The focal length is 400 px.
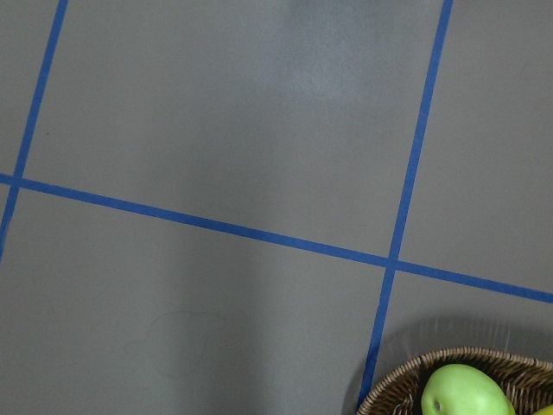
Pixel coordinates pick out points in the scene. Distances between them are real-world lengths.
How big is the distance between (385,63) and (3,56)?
1.333ft

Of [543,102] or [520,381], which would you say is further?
[543,102]

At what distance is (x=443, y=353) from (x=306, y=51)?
32.6 cm

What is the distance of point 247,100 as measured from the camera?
16.36 inches

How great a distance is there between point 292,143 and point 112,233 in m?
0.208

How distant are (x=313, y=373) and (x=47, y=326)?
27.8 centimetres

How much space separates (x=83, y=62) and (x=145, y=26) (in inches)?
3.00

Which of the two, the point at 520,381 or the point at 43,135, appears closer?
the point at 520,381

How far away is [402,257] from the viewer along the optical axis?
0.406 metres

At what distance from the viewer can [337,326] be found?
0.405 meters

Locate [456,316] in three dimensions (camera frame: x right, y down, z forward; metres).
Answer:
(0.182, 0.112, 0.403)

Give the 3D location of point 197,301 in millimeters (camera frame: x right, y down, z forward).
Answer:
(-81, 97, 408)

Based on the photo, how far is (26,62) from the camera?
42.2cm

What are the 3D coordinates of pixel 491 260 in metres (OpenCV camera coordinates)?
(0.218, 0.055, 0.404)

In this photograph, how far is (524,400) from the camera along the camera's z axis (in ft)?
1.275

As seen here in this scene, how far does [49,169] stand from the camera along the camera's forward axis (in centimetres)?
41.7

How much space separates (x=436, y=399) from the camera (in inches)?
14.11

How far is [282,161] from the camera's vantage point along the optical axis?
412mm

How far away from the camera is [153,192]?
1.357ft

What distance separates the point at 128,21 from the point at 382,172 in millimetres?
311
